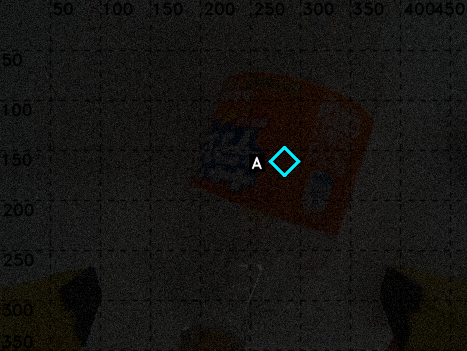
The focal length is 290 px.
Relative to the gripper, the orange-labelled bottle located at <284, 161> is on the right.
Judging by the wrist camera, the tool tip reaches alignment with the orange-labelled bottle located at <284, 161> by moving up.
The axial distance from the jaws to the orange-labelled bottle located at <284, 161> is 0.9 inches.
